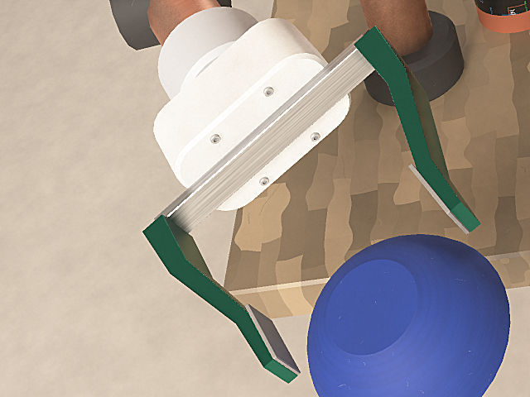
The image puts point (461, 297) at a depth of 0.414 m.
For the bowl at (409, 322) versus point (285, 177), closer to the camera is the bowl at (409, 322).
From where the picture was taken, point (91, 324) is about 1.646 m away.
